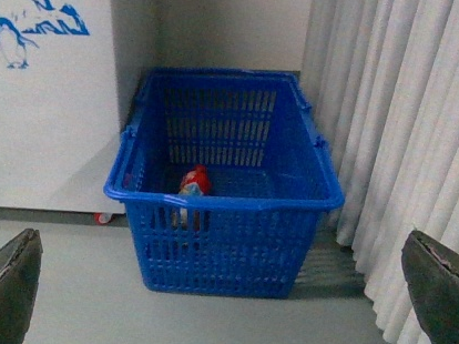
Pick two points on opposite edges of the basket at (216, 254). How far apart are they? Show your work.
True span ≈ 33.7 cm
Edge pixels: (108, 175), (341, 189)
Span in pixels = √((341 − 108)² + (189 − 175)²) = 233 px
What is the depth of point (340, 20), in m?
0.83
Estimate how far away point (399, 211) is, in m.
0.64
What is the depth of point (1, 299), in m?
0.08
